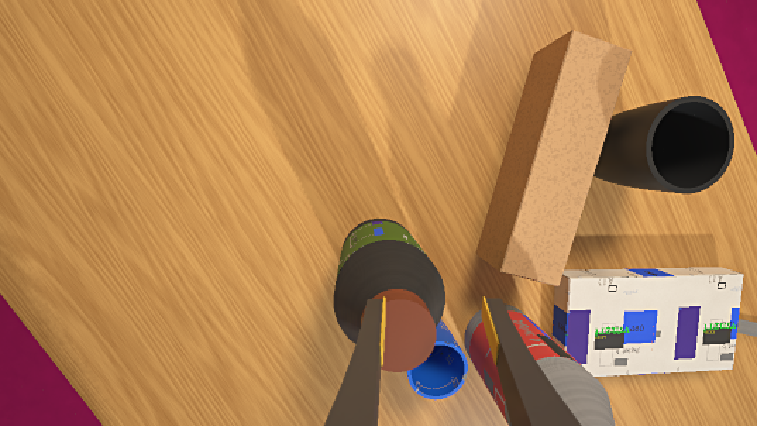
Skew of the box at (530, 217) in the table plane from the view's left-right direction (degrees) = 75
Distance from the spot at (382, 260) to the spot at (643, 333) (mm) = 233
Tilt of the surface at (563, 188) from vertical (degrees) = 90
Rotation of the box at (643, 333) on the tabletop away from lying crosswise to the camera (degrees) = 0
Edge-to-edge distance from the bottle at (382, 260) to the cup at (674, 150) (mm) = 132
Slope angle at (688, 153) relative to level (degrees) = 88
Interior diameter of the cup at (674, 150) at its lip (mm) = 48
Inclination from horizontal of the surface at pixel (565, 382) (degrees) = 63
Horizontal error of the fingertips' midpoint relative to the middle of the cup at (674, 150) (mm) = 171
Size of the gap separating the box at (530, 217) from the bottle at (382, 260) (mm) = 44
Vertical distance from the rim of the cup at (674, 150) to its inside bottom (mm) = 75
